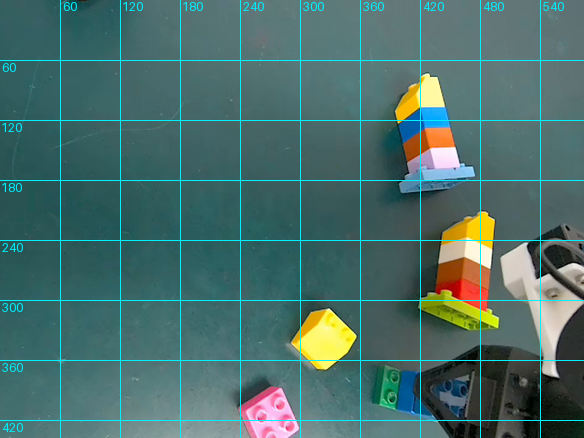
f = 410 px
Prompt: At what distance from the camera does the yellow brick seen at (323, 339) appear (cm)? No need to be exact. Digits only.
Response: 30

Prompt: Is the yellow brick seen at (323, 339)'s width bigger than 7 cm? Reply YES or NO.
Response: NO.

